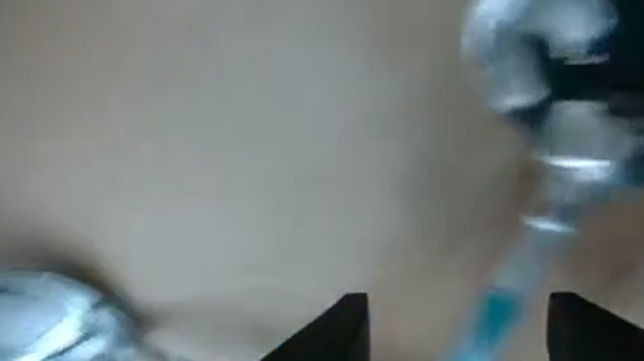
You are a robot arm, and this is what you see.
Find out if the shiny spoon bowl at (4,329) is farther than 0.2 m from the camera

no

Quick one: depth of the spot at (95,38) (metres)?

0.122

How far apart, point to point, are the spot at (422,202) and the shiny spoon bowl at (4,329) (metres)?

0.111

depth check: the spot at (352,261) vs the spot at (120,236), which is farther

spot at (120,236)

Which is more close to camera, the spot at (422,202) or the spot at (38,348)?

spot at (422,202)

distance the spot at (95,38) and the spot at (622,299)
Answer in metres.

0.110

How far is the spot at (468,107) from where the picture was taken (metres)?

0.099

